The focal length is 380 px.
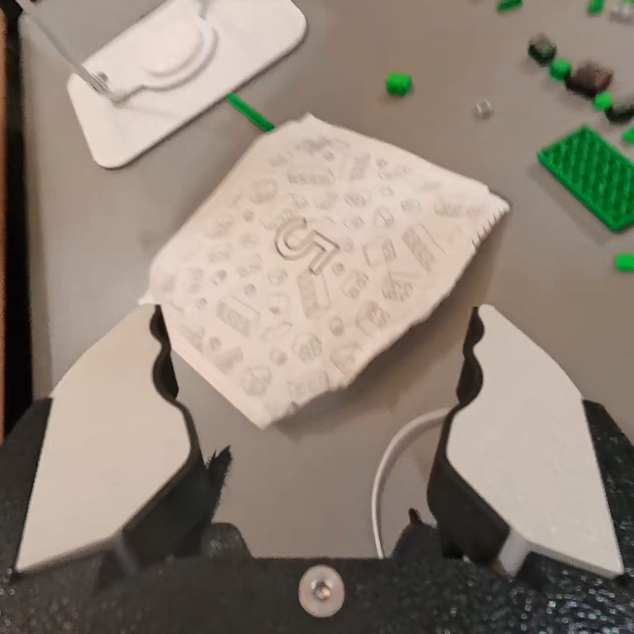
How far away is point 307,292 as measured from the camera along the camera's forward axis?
22.2 cm

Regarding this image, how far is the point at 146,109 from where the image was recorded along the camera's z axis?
1.174 ft

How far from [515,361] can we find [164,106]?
0.38 m

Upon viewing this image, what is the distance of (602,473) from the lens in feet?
0.22

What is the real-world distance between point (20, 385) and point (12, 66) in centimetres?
42.8

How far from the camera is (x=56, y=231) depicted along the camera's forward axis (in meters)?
0.34

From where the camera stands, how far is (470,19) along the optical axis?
29.4 centimetres

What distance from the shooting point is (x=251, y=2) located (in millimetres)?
369

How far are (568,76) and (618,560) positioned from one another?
290 millimetres

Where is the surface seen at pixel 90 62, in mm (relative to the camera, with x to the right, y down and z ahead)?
(-239, -267, 409)

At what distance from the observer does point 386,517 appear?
193 mm

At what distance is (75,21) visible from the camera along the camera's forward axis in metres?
0.46

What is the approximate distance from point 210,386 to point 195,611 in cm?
20.8

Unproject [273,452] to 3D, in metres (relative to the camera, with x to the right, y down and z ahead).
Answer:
(-0.026, 0.080, 0.221)

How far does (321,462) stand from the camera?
211 millimetres

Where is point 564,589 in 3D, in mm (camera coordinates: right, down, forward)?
(34, 38, 52)

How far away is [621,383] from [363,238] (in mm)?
151
